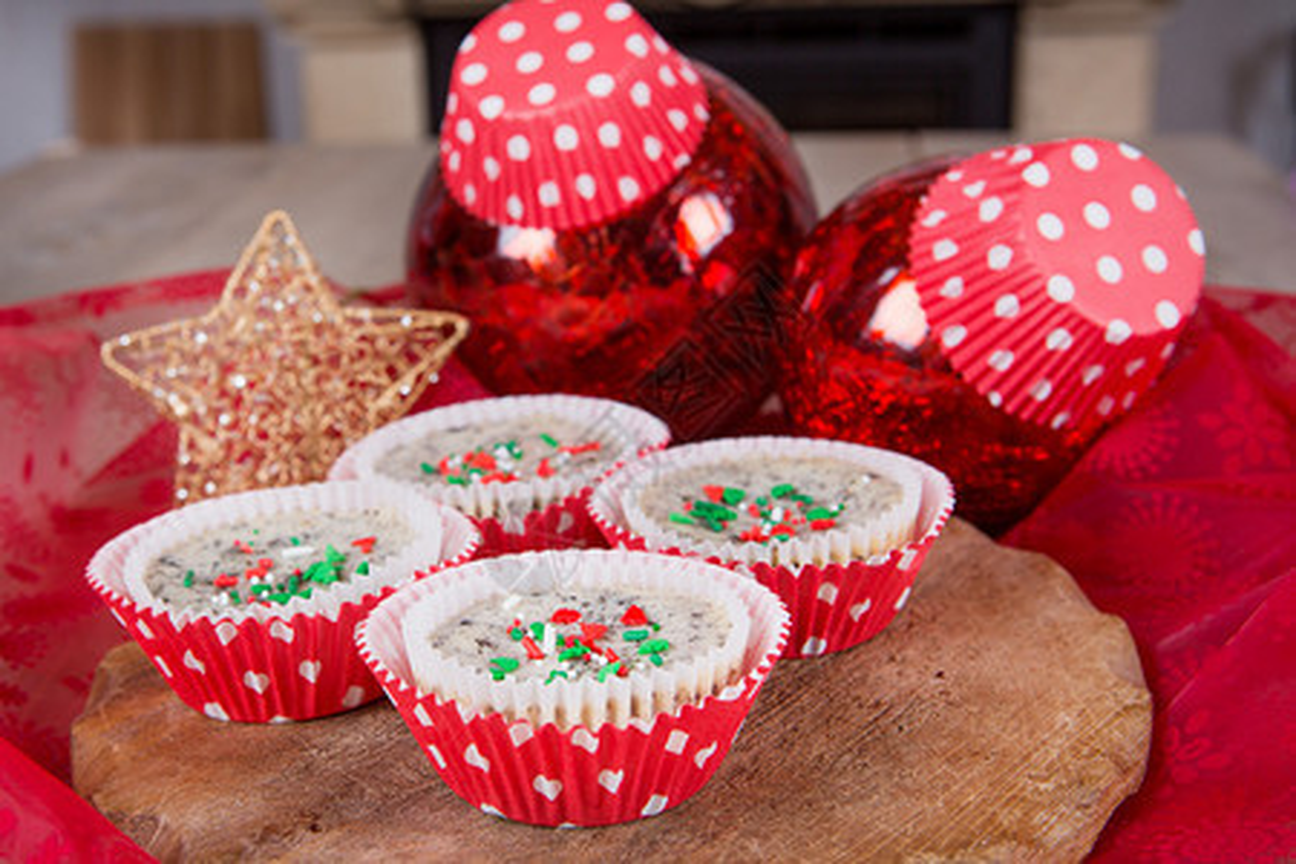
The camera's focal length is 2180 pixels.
Going straight from the cupcake @ <577, 678> to the cupcake top @ <577, 635> covers 1.5 cm.
In camera coordinates, the cupcake @ <577, 678> has a depth of 36.0 cm.
distance from the gold glitter star ornament @ <280, 370> to the spot at <1052, 442> is roughly 16.8 cm
The image puts the red polka dot cupcake liner @ <577, 750> at a depth of 35.2 cm.
The gold glitter star ornament @ <280, 370> sits 48.0 cm from the camera.
